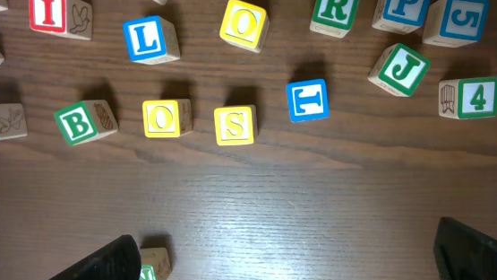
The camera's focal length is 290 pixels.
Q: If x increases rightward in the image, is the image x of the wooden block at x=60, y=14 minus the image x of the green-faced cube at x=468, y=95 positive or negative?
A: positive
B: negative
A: B
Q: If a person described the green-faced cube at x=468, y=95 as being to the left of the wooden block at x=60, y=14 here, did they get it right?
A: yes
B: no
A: B
